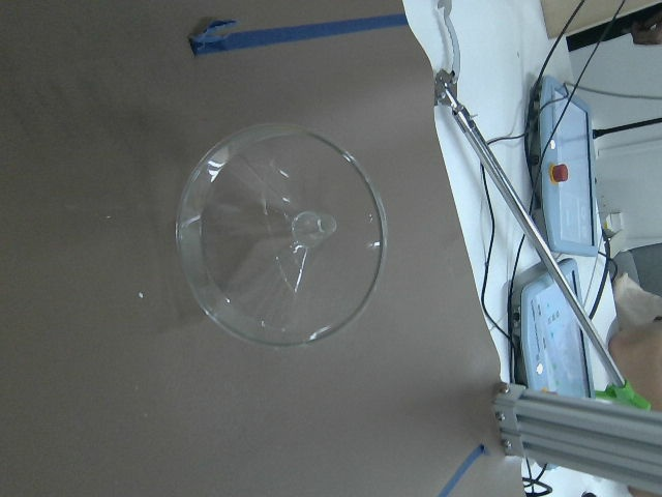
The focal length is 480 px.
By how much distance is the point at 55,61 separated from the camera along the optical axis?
0.23 meters

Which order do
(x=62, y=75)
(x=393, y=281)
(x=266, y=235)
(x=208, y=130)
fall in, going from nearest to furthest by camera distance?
(x=62, y=75) → (x=208, y=130) → (x=266, y=235) → (x=393, y=281)

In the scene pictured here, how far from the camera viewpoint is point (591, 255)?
899mm

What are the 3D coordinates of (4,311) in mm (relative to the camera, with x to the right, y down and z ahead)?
(-141, 26, 207)

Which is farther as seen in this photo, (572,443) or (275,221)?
(572,443)

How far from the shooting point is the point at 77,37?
233 millimetres

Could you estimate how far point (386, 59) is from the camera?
1.294ft

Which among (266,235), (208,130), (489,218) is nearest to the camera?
(208,130)

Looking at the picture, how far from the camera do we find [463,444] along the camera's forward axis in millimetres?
441

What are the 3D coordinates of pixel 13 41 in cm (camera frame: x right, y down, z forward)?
(-14.3, -9.4, 21.5)

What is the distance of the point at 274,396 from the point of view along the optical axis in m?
0.30

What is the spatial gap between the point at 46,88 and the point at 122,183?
0.05m

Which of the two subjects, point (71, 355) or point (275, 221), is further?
point (275, 221)

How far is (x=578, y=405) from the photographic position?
44.0 centimetres

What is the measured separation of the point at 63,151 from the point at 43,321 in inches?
3.13

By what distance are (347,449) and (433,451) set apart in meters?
0.11

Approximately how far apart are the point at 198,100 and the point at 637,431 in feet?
1.36

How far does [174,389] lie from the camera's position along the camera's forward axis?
0.843ft

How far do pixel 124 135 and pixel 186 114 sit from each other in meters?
0.04

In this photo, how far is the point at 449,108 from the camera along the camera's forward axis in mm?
641

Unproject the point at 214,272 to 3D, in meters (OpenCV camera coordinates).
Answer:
(-0.067, 0.013, 0.277)

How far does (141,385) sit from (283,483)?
4.63 inches

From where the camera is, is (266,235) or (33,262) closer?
(33,262)
